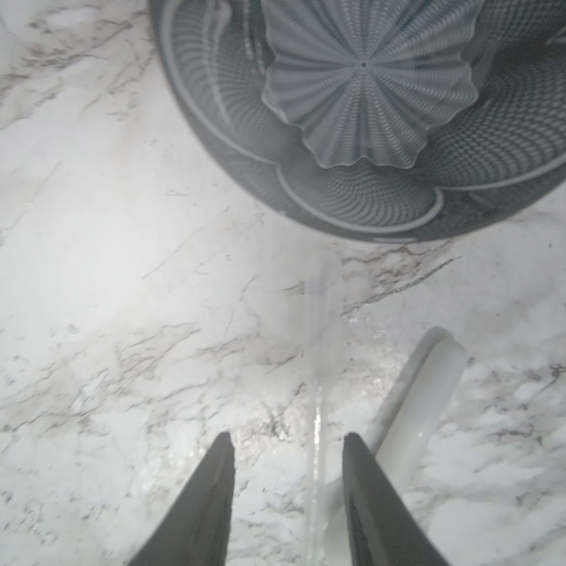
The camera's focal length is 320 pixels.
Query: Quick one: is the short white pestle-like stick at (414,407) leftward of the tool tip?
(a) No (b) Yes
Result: a
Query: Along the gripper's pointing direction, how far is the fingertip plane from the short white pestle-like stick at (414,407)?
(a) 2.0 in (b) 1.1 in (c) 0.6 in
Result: b
